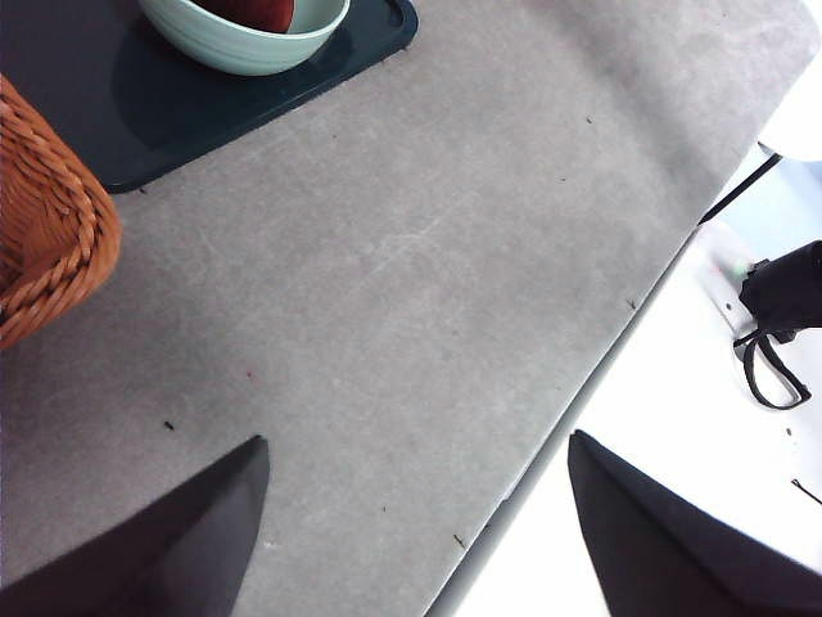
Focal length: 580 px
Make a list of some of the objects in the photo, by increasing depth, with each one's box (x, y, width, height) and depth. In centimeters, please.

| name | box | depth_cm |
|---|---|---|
| orange wicker basket | [0, 75, 122, 273] | 23.3 |
| light green bowl | [139, 0, 212, 76] | 28.9 |
| dark tray | [0, 0, 417, 193] | 31.1 |
| black device with strap | [733, 240, 89, 170] | 45.4 |

